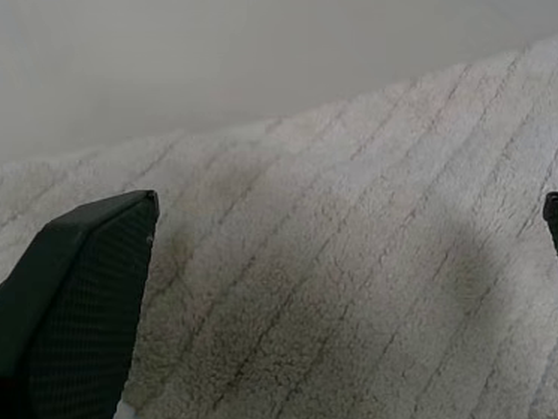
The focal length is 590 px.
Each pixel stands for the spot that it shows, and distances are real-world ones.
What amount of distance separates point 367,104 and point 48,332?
12.1 centimetres

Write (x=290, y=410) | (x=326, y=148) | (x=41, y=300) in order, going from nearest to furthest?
1. (x=41, y=300)
2. (x=290, y=410)
3. (x=326, y=148)

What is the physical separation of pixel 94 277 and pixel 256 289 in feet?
0.16

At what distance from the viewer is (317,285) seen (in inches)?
4.88

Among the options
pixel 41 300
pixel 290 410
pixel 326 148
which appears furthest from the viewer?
pixel 326 148

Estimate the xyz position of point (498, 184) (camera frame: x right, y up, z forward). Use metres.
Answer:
(0.055, 0.006, 0.145)

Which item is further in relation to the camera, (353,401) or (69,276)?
(353,401)

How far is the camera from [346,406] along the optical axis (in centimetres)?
11.5

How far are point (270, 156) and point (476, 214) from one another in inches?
1.99

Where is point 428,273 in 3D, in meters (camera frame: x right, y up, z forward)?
(0.033, -0.014, 0.130)

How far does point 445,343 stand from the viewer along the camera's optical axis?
0.12 m

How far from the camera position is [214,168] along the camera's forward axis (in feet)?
0.45

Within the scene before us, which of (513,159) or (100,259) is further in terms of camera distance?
(513,159)

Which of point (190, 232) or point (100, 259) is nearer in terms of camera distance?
point (100, 259)

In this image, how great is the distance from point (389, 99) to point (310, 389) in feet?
0.29

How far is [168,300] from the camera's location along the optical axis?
11.7cm

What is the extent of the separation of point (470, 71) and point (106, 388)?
0.459 feet

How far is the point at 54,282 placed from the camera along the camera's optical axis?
6.9cm

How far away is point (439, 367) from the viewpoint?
123 mm

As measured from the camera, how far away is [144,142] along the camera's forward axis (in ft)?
0.46

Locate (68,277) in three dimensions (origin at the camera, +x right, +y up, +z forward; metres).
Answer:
(-0.024, -0.008, 0.070)

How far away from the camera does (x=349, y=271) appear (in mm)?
126

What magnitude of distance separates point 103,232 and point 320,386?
0.06 metres
